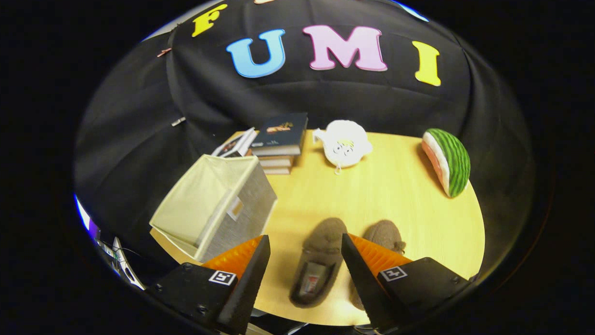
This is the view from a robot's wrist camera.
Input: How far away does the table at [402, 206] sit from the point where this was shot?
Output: roughly 34.0 centimetres
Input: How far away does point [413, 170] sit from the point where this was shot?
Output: roughly 43.0 centimetres
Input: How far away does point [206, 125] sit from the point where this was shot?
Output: roughly 90.5 centimetres
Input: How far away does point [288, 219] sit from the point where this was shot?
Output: roughly 38.9 centimetres
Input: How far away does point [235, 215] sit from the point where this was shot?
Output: roughly 26.0 centimetres
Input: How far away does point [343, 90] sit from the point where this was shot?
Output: roughly 64.4 centimetres
